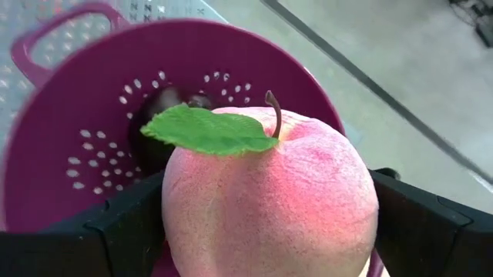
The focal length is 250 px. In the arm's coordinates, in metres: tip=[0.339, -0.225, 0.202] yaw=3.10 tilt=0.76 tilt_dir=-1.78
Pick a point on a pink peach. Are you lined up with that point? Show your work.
Pink peach: at (269, 204)
Spot straight below the gripper: (269, 179)
Offset right in the image ≈ -0.009 m
Offset up in the image ≈ -0.014 m
Image right, in the arm's axes = (cos(yaw), sin(yaw)) = (cos(3.10), sin(3.10)) = (-0.999, 0.042)
Image up, in the arm's axes = (-sin(yaw), cos(yaw)) = (-0.042, -0.999)
Move = offset right * image right + offset up * image up = -0.009 * (-0.999, 0.042) + (-0.014) * (-0.042, -0.999) = (0.010, 0.014) m
Target = tip + move = (0.339, -0.225) + (0.010, 0.014) = (0.349, -0.211) m
Distance to move = sqrt(0.010^2 + 0.014^2) = 0.017 m
Lined up (within 0.02 m)? 0.017 < 0.02, so yes
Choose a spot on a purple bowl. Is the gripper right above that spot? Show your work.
Purple bowl: at (85, 154)
Spot straight below the gripper: (269, 179)
Offset right in the image ≈ -0.086 m
Offset up in the image ≈ 0.013 m
Image right, in the arm's axes = (cos(yaw), sin(yaw)) = (cos(3.10), sin(3.10)) = (-0.999, 0.042)
Image up, in the arm's axes = (-sin(yaw), cos(yaw)) = (-0.042, -0.999)
Move = offset right * image right + offset up * image up = -0.086 * (-0.999, 0.042) + 0.013 * (-0.042, -0.999) = (0.085, -0.017) m
Target = tip + move = (0.339, -0.225) + (0.085, -0.017) = (0.424, -0.242) m
Distance to move = sqrt(0.085^2 + (-0.017)^2) = 0.087 m
Lined up (within 0.02 m)? 0.087 >= 0.02, so no
